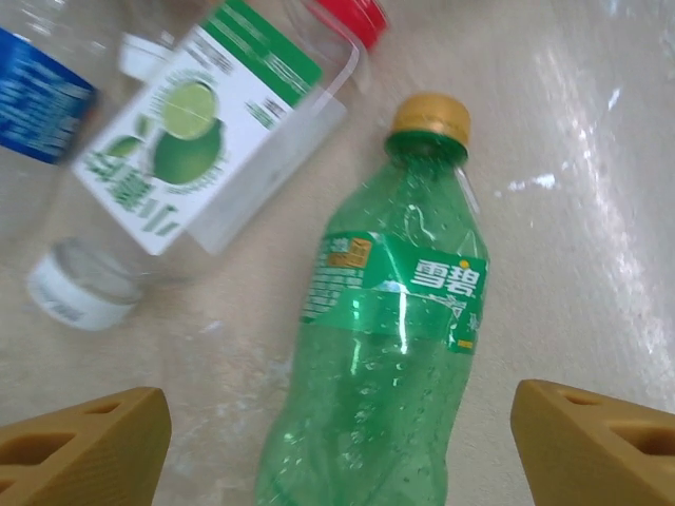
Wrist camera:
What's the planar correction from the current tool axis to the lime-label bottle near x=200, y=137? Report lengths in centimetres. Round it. It's 5cm to the left and 4cm up in the gripper's frame.
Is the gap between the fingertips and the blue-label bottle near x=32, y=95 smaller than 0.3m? Yes.
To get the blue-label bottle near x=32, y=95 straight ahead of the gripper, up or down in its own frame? The gripper should go up.
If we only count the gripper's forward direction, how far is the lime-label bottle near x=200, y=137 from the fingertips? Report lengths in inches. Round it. Looks like 3in.
